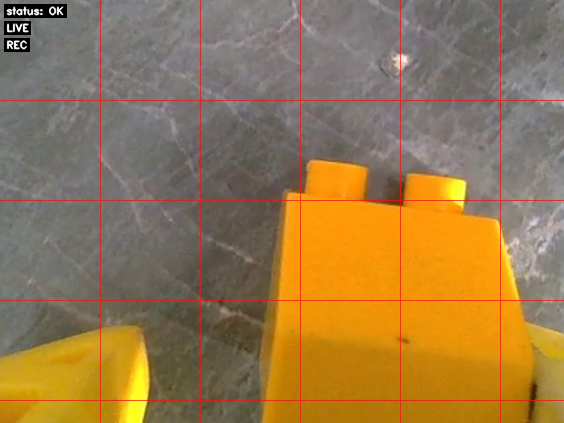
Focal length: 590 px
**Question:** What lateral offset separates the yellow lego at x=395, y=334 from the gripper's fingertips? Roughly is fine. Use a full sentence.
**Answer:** The side offset from the fingertips to the yellow lego at x=395, y=334 works out to 0.01 meters right.

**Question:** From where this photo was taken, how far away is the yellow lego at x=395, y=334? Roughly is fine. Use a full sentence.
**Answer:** Along the camera's viewing axis, the yellow lego at x=395, y=334 is 0.07 meters out.

